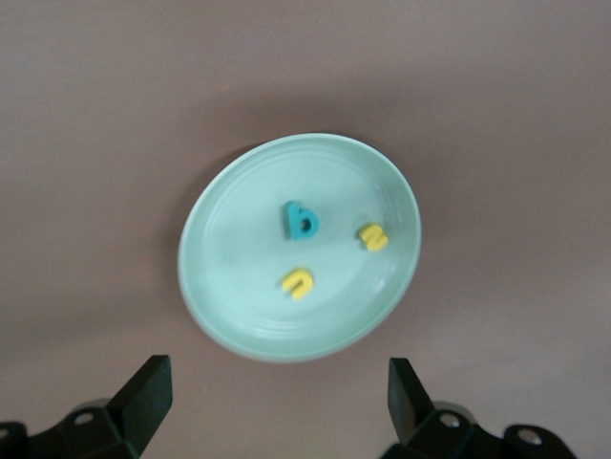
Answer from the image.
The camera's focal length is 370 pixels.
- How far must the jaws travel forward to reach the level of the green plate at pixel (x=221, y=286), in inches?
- 5.5 in in the pointing direction.
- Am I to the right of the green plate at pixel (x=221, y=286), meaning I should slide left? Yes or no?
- yes
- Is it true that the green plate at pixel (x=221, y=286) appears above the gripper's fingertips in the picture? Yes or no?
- Yes.
